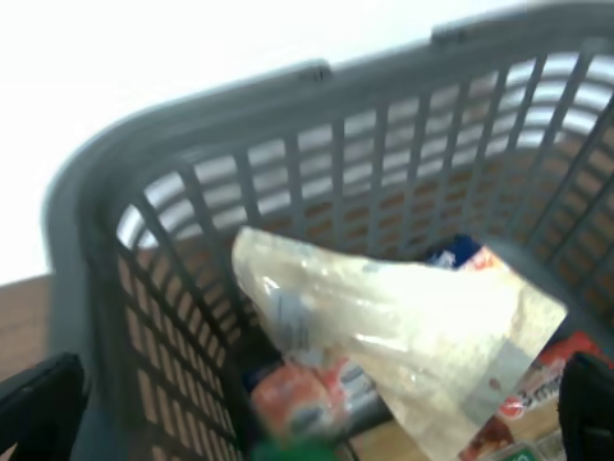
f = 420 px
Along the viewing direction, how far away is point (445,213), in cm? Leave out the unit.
41.9
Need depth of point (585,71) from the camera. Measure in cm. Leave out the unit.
33.5
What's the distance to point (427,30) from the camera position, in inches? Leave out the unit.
17.5
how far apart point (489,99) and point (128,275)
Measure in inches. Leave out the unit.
11.8
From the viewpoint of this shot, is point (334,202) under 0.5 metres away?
Yep.
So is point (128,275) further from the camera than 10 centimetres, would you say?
Yep.
